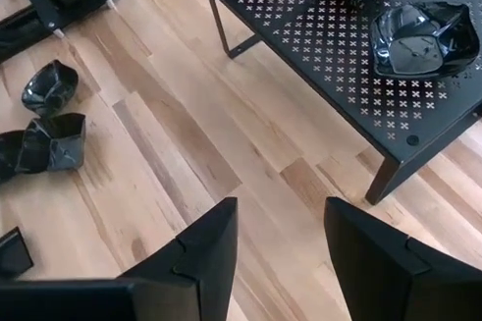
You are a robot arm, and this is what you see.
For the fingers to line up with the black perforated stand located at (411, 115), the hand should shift 12.6 cm to the right.
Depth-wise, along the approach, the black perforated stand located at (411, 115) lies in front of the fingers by 17.7 cm.
